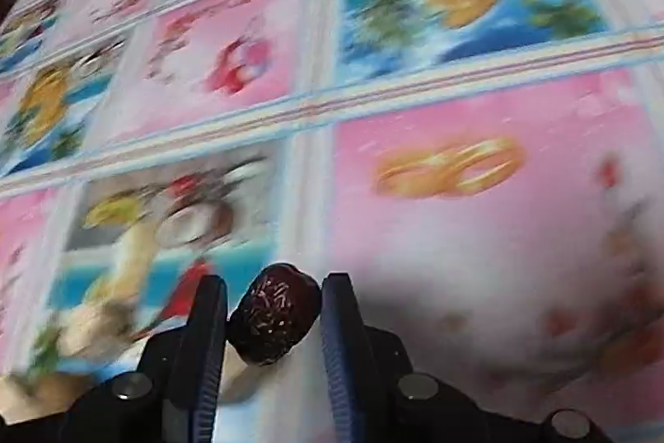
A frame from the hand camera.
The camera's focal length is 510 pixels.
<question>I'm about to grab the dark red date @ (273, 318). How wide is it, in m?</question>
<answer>0.018 metres</answer>
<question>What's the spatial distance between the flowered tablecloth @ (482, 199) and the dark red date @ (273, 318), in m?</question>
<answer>0.085 metres</answer>
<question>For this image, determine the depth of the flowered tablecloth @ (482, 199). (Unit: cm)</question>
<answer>15.8 centimetres</answer>
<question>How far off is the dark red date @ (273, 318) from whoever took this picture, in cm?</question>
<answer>11.6 centimetres</answer>
